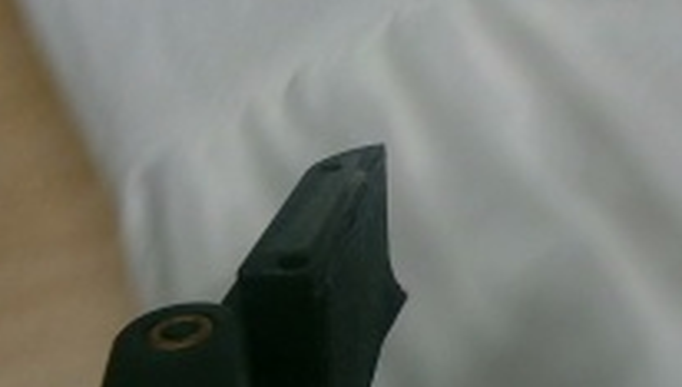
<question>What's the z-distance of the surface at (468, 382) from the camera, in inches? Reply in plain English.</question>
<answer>Looking through the camera, the surface at (468, 382) is about 6.3in away.</answer>
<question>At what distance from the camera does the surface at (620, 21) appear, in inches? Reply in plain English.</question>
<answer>Seen from the camera, the surface at (620, 21) lies at a depth of 7.9in.</answer>
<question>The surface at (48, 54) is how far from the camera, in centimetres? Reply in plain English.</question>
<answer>The z-distance from the camera to the surface at (48, 54) is 21.7cm.</answer>
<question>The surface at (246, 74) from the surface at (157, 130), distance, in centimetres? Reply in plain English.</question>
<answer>Straight-line distance, the surface at (246, 74) to the surface at (157, 130): 2.8cm.</answer>
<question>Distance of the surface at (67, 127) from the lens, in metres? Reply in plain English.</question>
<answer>Measured from the camera, the surface at (67, 127) is 0.204m away.</answer>
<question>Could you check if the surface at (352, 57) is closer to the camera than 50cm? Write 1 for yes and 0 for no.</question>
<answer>1</answer>
